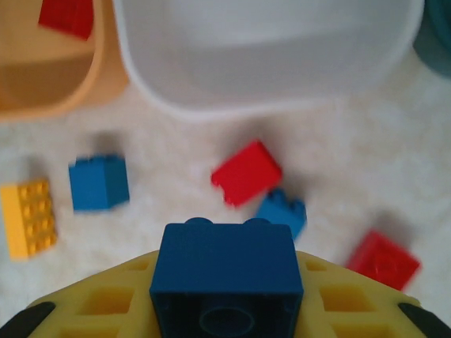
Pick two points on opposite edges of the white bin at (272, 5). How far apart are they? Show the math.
Physical size ≈ 15.9 cm
Edges: (119, 40), (413, 40)
Apparent size = 413 − 119 = 294 px
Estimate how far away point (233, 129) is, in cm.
24.1
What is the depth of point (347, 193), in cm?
22.6
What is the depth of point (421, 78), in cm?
20.9
